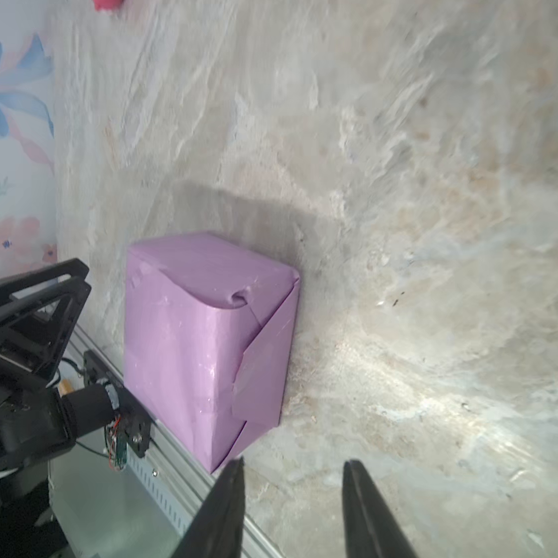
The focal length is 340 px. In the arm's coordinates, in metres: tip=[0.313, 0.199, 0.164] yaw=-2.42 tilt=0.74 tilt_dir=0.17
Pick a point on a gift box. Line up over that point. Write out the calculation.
Gift box: at (210, 296)
Where the gripper would land: (435, 350)
Offset right in the image ≈ -0.119 m
Offset up in the image ≈ 0.031 m
Image right, in the arm's axes = (cos(yaw), sin(yaw)) = (cos(-2.42), sin(-2.42)) = (-0.751, -0.661)
Image up, in the arm's axes = (-sin(yaw), cos(yaw)) = (0.661, -0.751)
Move = offset right * image right + offset up * image up = -0.119 * (-0.751, -0.661) + 0.031 * (0.661, -0.751) = (0.110, 0.055) m
Target = tip + move = (0.313, 0.199) + (0.110, 0.055) = (0.423, 0.254) m
Distance to move = sqrt(0.110^2 + 0.055^2) = 0.123 m
Lined up before the move (within 0.02 m)? 0.123 >= 0.02, so no
